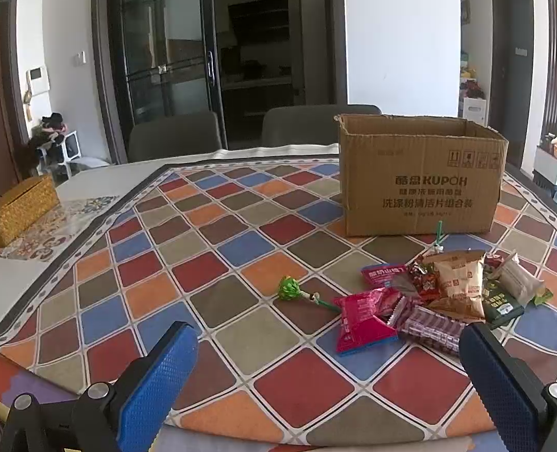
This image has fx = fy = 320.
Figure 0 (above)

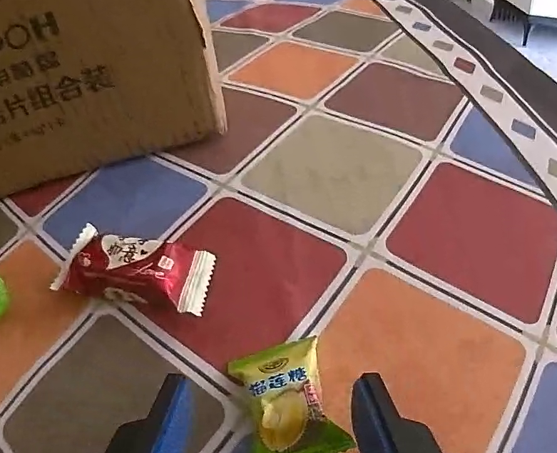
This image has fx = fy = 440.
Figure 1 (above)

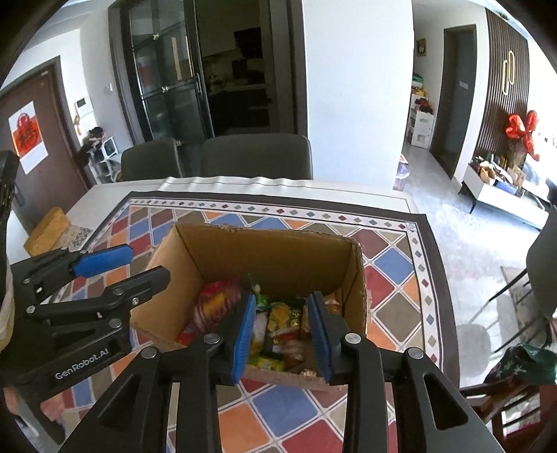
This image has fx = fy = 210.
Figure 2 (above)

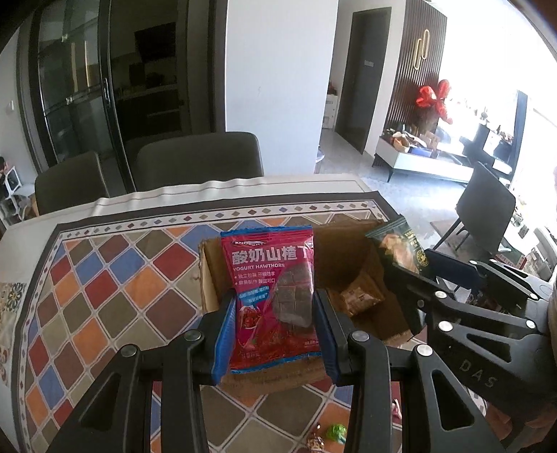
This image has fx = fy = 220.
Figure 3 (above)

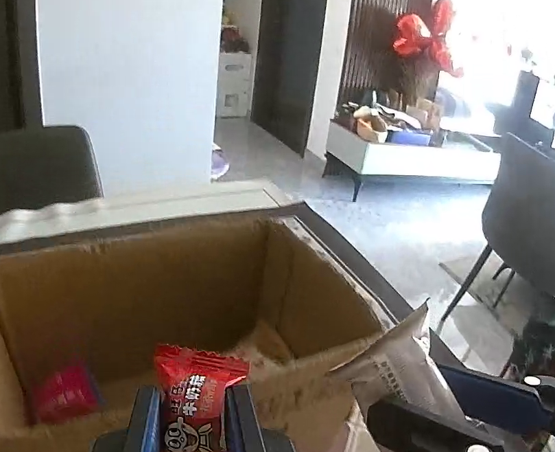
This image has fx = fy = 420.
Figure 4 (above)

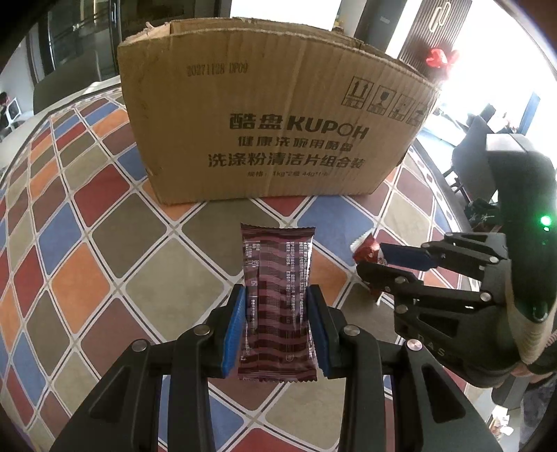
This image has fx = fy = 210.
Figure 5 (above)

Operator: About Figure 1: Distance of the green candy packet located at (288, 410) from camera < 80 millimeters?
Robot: no
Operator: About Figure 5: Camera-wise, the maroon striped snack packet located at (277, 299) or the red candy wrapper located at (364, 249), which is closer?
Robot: Depth-wise, of the maroon striped snack packet located at (277, 299) and the red candy wrapper located at (364, 249), the nearer is the maroon striped snack packet.
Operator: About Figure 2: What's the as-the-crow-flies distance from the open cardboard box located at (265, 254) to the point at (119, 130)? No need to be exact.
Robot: Going straight from the open cardboard box located at (265, 254) to the point at (119, 130) covers 2120 millimeters.
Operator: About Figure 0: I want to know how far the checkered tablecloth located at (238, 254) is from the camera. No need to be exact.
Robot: The distance from the camera to the checkered tablecloth located at (238, 254) comes out to 442 millimeters.
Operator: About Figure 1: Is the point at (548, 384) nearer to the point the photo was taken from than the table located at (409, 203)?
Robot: yes
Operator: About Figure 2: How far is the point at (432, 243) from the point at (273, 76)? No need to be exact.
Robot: The point at (273, 76) lies at a distance from the point at (432, 243) of about 1386 millimeters.
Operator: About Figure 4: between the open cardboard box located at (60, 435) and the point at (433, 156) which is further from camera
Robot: Of the open cardboard box located at (60, 435) and the point at (433, 156), the more remote from the camera is the point at (433, 156).
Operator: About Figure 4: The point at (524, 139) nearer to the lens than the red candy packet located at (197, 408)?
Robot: no
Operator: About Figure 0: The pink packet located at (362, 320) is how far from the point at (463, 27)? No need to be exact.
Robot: The distance of the point at (463, 27) from the pink packet located at (362, 320) is about 4640 millimeters.
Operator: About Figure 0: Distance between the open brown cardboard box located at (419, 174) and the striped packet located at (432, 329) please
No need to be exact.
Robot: The 3D distance between the open brown cardboard box located at (419, 174) and the striped packet located at (432, 329) comes to 204 millimeters.
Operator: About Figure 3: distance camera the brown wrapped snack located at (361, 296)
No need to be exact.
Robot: The camera is separated from the brown wrapped snack located at (361, 296) by 286 millimeters.
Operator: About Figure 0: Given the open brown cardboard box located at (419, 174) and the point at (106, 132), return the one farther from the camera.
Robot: Seen from the camera, of the open brown cardboard box located at (419, 174) and the point at (106, 132) the further one is the point at (106, 132).
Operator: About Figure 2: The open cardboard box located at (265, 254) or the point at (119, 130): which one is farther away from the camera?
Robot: Between the point at (119, 130) and the open cardboard box located at (265, 254), the one that lies farther from the camera is the point at (119, 130).
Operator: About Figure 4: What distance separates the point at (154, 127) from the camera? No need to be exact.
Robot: From the lens, the point at (154, 127) is about 1385 millimeters away.
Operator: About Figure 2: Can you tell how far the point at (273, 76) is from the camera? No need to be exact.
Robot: The point at (273, 76) has a depth from the camera of 1141 millimeters.
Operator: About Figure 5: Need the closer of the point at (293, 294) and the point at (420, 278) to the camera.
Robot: In the comparison between the point at (293, 294) and the point at (420, 278), the closer to the camera is the point at (293, 294).
